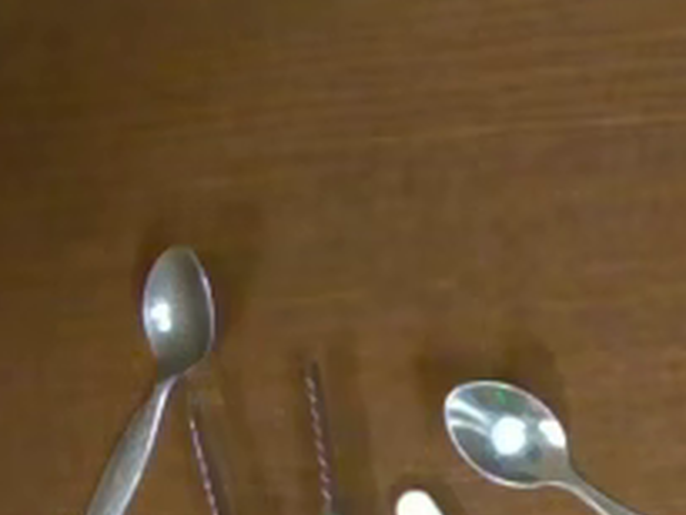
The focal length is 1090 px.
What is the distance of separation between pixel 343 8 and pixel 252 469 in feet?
0.532

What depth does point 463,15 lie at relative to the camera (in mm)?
378

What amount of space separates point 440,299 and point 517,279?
0.026 metres

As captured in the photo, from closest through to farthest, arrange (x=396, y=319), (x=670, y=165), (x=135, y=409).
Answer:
1. (x=670, y=165)
2. (x=396, y=319)
3. (x=135, y=409)

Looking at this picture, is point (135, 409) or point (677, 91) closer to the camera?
point (677, 91)

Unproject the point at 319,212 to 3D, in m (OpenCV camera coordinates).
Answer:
(-0.006, -0.016, 0.380)

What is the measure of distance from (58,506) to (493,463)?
0.489 ft

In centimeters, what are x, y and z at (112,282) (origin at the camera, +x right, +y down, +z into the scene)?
(-7.7, 0.8, 40.4)

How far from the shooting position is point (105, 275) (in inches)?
15.96

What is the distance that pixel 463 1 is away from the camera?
1.244 ft

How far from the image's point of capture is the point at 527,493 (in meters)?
0.332

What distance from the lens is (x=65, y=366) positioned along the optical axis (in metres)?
0.403

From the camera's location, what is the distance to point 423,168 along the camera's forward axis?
37.0 cm

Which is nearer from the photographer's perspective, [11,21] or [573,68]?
[573,68]

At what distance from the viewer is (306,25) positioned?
0.400m

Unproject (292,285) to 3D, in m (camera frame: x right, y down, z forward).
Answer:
(-0.015, 0.009, 0.378)

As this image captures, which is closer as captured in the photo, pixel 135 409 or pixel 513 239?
pixel 513 239

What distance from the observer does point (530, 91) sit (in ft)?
1.186

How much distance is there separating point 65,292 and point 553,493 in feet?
0.614

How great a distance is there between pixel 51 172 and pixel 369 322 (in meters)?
0.137

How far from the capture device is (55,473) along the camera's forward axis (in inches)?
15.54

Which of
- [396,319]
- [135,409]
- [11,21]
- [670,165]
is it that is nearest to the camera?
[670,165]

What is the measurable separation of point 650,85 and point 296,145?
125 mm
